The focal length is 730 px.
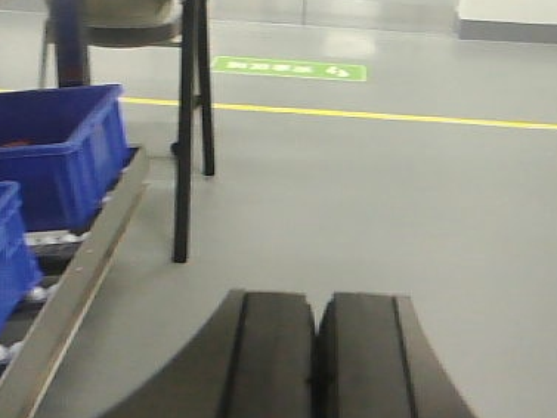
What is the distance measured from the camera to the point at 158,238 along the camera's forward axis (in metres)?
2.048

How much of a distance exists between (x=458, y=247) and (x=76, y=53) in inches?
44.68

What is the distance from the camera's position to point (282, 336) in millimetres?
107

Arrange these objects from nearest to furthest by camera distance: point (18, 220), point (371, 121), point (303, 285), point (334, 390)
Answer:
point (334, 390), point (18, 220), point (303, 285), point (371, 121)

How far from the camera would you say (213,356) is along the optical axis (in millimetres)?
99

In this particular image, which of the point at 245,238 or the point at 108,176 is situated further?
the point at 245,238

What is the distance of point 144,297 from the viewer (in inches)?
70.16

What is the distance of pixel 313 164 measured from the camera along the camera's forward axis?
253.7 centimetres

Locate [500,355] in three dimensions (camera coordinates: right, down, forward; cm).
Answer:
(48.8, 32.2, 160.8)

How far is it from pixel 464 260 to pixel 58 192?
112.8 centimetres

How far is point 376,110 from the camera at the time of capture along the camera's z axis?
309.5 cm

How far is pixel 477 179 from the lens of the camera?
2467 mm

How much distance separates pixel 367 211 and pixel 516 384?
817 millimetres

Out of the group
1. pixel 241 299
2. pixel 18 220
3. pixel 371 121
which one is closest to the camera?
pixel 241 299

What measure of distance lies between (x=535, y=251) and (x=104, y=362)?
1.197 m

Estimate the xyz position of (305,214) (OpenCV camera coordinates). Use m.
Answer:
(0.080, 0.017, 2.189)

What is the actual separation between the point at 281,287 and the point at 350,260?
0.220 meters

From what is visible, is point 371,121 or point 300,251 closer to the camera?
point 300,251

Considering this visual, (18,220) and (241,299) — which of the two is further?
(18,220)

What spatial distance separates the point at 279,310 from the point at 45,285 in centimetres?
113.2

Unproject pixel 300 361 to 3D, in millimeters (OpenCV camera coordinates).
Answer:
(3, 21, 102)

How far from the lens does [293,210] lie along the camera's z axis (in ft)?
7.278

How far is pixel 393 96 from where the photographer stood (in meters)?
3.276
